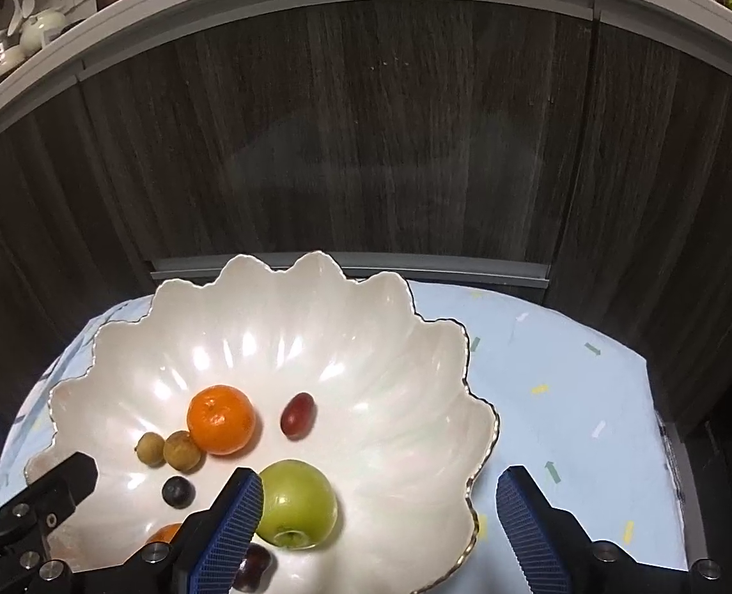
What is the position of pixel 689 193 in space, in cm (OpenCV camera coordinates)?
(37.7, -14.6, 34.3)

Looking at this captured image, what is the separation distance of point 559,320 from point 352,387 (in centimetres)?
18.4

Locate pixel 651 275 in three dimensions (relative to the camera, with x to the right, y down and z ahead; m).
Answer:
(0.376, -0.046, 0.428)

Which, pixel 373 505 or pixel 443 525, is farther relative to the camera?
pixel 373 505

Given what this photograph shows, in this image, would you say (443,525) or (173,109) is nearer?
(443,525)

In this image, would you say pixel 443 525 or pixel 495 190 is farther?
pixel 495 190

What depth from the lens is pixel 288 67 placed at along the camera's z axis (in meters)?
0.356

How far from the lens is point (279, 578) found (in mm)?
172

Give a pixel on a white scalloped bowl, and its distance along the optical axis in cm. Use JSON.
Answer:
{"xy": [437, 336], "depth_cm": 23.1}

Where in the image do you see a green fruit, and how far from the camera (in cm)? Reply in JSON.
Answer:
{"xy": [296, 505], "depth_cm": 16.8}

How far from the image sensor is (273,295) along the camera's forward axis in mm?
292

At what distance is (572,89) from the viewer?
1.045 feet

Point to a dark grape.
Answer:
[252, 566]

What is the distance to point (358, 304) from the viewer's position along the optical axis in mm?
273

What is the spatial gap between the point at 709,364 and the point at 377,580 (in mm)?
686

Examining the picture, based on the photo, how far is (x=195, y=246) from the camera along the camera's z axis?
0.523 meters

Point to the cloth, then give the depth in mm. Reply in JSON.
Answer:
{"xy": [565, 438], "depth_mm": 227}

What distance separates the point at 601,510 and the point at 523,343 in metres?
0.144

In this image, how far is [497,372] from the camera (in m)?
0.277

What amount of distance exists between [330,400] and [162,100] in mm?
400

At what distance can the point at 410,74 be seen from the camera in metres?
0.346
